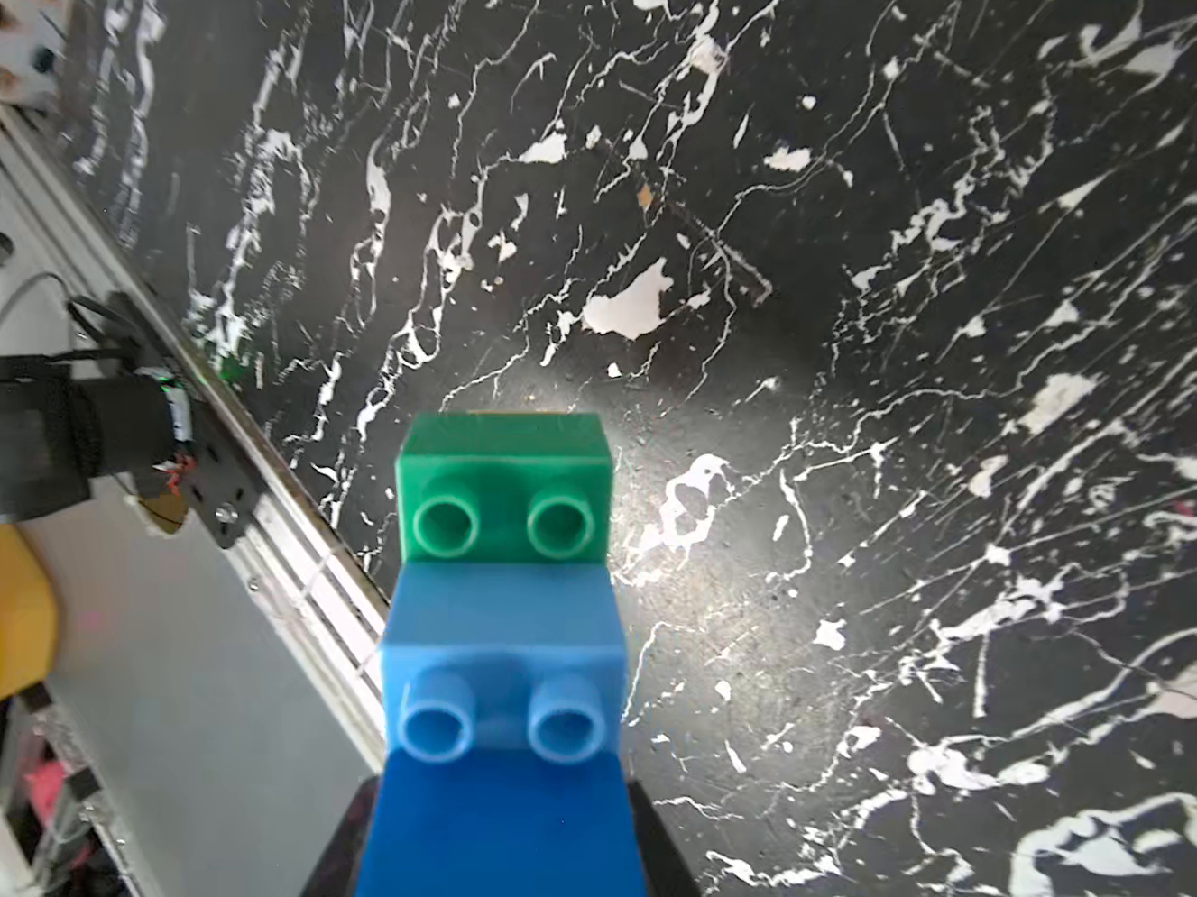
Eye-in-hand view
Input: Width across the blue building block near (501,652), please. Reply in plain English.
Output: Roughly 3.1 centimetres.
